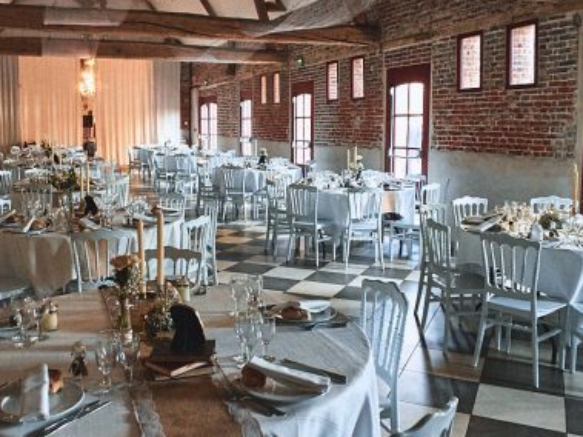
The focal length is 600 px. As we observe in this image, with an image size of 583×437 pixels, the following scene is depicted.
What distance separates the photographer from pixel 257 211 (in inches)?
363

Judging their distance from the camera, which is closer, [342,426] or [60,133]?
[342,426]

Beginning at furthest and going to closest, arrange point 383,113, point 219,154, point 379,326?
point 219,154 > point 383,113 > point 379,326

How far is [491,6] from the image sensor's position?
7.03 meters

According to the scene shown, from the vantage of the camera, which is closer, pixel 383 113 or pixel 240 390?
pixel 240 390

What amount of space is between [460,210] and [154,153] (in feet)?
28.6

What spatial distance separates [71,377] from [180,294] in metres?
0.58

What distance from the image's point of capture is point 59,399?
5.45 ft

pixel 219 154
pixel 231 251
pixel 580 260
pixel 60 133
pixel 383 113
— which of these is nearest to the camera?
pixel 580 260

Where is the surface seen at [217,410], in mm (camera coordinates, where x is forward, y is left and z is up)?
(1673, 212, -520)

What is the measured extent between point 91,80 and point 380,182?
11784mm

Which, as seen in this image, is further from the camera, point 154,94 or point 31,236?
point 154,94

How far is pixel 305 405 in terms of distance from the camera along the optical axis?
1695 millimetres

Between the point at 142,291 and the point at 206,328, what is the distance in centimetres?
35

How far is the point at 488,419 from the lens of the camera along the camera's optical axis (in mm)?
3303

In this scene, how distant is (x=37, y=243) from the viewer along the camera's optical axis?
13.2ft

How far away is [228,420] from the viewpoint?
1.62 meters

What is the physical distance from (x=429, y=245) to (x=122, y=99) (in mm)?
14294

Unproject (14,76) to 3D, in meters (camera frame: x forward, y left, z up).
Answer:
(15.06, 7.36, 3.78)

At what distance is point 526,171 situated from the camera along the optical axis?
6.77m

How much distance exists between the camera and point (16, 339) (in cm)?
208

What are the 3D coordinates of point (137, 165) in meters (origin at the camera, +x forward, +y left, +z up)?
(15.16, 4.04, 1.40)

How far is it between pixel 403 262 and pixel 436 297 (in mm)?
2241
